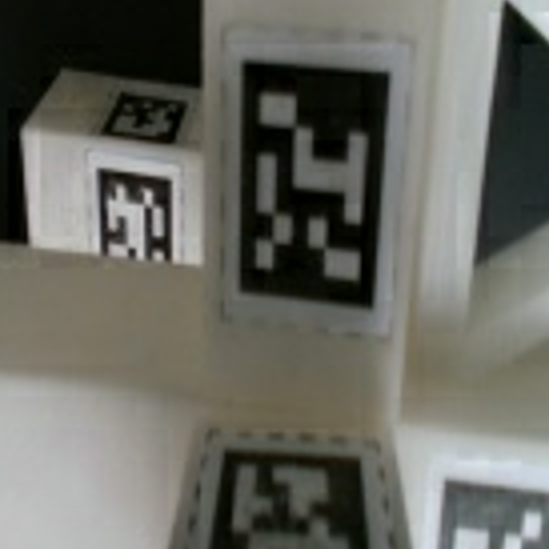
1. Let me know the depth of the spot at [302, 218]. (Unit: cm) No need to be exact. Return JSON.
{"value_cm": 9}
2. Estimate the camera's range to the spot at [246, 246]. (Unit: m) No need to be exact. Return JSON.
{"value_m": 0.09}
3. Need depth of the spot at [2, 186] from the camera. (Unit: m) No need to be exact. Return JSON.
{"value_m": 0.20}
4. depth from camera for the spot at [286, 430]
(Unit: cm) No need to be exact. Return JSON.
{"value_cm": 10}
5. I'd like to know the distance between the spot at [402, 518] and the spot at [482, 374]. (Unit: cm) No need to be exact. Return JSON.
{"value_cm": 3}
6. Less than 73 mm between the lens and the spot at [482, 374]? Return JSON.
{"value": false}
